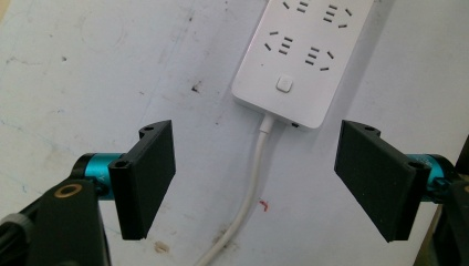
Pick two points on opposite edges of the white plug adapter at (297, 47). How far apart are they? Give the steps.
Actual span ≈ 8.5 cm
Edges: (257, 31), (345, 68)
Span in the image = √((345 - 257)² + (68 - 31)²) = 95 px
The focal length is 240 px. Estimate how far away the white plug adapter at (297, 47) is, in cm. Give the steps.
Depth = focal length · actual span / span in the image = 240 · 8.5 / 95 = 21.5 cm
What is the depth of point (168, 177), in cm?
11.2
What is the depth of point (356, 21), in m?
0.21
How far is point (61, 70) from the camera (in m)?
0.27
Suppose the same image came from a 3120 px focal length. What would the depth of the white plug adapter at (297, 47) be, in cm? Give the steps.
Depth = focal length · actual span / span in the image = 3120 · 8.5 / 95 = 279.2 cm
